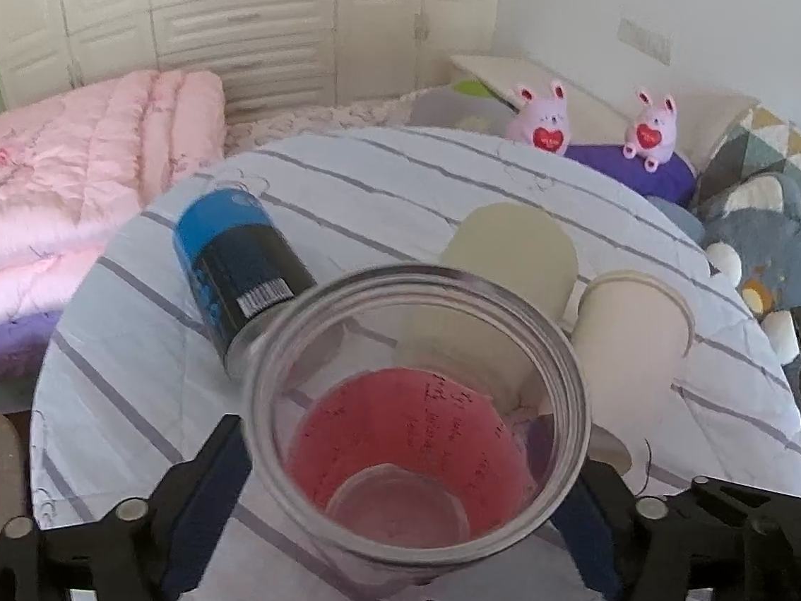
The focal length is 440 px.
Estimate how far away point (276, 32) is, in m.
1.54
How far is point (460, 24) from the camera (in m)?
1.73
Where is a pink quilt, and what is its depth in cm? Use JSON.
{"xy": [23, 221], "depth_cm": 56.8}
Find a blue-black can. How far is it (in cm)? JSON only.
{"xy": [243, 270], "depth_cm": 20.2}
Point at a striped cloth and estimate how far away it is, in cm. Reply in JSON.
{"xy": [468, 193], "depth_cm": 36.3}
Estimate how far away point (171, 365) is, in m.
0.23
